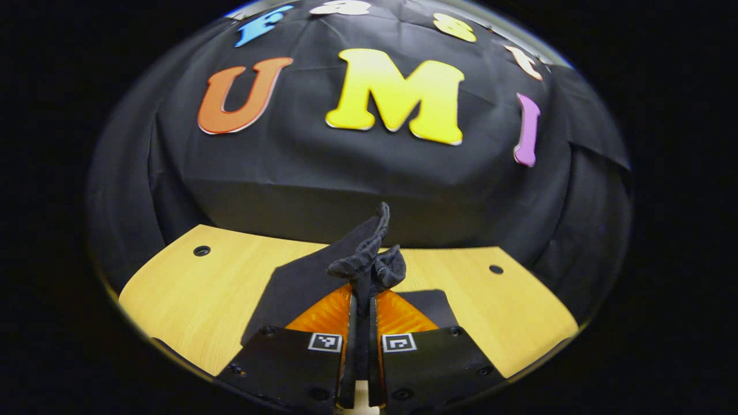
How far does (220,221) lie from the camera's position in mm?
460

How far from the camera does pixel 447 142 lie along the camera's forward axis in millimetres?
417

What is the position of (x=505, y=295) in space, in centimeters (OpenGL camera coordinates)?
(34.7, -24.3, -32.0)

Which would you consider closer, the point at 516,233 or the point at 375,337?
the point at 375,337

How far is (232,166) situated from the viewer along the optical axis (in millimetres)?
390

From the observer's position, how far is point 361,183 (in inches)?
17.20

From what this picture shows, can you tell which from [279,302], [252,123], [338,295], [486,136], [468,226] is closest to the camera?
[338,295]

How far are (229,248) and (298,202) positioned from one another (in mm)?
239

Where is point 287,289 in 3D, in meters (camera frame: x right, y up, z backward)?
(-0.135, -0.149, -0.264)

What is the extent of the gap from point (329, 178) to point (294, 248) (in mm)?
219

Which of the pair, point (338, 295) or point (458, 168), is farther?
point (458, 168)

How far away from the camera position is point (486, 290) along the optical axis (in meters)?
0.346

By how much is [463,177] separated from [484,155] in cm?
10.6

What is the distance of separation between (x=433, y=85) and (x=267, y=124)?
449 millimetres

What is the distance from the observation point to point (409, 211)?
0.479 metres

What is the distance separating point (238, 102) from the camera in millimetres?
335

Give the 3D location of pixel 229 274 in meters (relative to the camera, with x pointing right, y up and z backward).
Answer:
(-0.287, -0.150, -0.281)

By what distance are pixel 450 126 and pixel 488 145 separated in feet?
0.474

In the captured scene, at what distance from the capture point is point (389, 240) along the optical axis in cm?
51.4

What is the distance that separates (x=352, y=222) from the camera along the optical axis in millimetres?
482

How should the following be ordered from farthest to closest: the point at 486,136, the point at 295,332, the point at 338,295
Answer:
1. the point at 486,136
2. the point at 338,295
3. the point at 295,332

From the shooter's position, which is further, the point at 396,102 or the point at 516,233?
the point at 516,233

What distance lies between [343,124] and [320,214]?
0.258 meters
